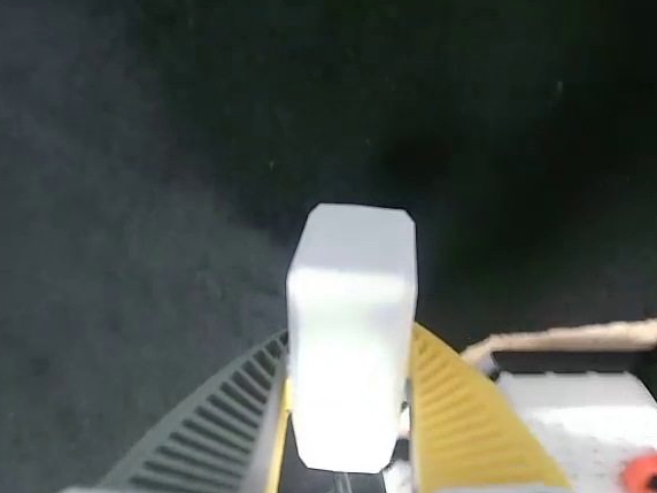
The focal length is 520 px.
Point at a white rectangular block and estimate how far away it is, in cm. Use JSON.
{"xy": [352, 279], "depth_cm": 9.6}
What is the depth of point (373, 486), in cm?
20.4
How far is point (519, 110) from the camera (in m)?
0.12
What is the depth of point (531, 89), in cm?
11.8
